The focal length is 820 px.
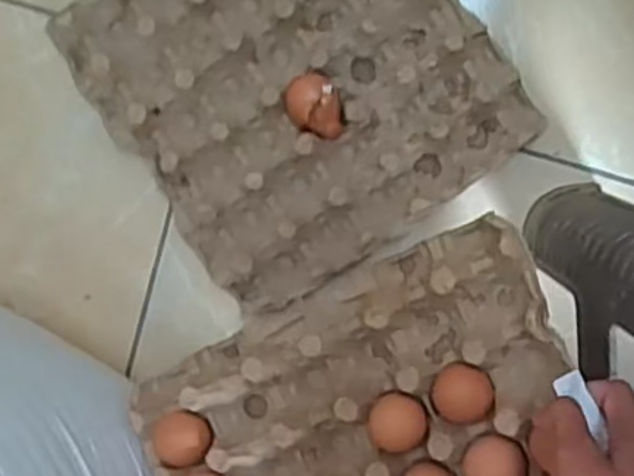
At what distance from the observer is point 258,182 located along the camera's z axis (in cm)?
68.0

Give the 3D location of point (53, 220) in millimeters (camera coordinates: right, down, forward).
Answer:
(-239, -16, 755)

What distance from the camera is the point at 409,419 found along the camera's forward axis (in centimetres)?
54.4

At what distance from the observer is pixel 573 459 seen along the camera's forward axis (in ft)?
1.414

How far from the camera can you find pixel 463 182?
67.9cm

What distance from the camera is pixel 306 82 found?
66.6 centimetres

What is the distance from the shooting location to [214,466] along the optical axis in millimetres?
569

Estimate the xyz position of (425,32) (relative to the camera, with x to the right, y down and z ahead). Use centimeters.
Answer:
(9.2, -17.2, 68.8)

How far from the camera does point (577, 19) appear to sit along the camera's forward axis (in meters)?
0.696

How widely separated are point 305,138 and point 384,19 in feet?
0.405

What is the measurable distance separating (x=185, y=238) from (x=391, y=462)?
27.7cm

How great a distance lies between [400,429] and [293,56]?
33.4 centimetres

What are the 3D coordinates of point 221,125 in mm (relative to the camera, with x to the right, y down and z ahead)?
(-77, -92, 677)

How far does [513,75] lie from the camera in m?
0.679

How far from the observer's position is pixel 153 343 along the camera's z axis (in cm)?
74.3

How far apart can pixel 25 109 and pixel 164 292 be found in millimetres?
205
